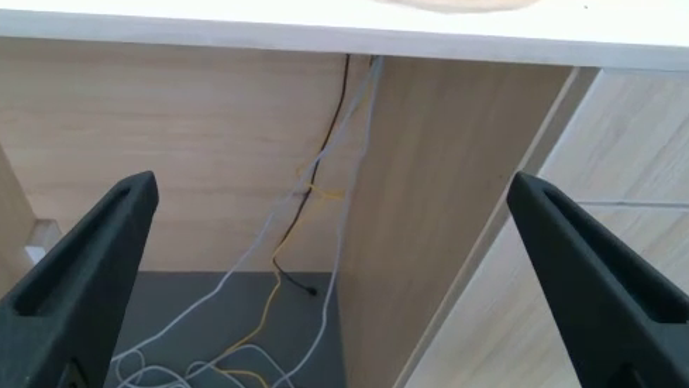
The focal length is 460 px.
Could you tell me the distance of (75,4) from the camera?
234 millimetres

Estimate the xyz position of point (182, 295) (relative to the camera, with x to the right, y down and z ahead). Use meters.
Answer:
(-0.421, 0.266, 1.183)

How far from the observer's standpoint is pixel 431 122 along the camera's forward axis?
0.62m

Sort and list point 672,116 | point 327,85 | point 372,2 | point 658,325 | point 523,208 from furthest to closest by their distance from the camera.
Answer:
point 327,85 → point 672,116 → point 372,2 → point 523,208 → point 658,325

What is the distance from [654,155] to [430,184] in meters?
0.26

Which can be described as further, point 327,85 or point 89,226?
point 327,85

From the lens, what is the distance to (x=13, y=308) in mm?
77

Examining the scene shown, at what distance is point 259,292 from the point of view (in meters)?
1.22

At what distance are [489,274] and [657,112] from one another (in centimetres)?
21.0

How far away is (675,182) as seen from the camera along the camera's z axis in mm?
422

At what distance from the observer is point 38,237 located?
999mm

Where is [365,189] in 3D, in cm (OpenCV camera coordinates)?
(4.2, -0.6, 94.8)

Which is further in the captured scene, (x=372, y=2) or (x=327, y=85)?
(x=327, y=85)

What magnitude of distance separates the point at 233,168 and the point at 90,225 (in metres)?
0.91

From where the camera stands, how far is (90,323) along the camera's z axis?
0.09 m

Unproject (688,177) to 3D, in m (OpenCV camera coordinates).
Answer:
(0.286, -0.014, 0.418)

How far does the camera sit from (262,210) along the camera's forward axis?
108.9 centimetres

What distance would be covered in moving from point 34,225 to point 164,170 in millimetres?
339

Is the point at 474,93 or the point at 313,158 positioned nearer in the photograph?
the point at 474,93

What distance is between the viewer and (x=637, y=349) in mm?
87

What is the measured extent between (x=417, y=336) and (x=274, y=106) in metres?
0.49

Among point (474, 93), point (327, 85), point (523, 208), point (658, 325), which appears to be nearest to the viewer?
point (658, 325)

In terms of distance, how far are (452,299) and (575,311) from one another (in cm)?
45.1
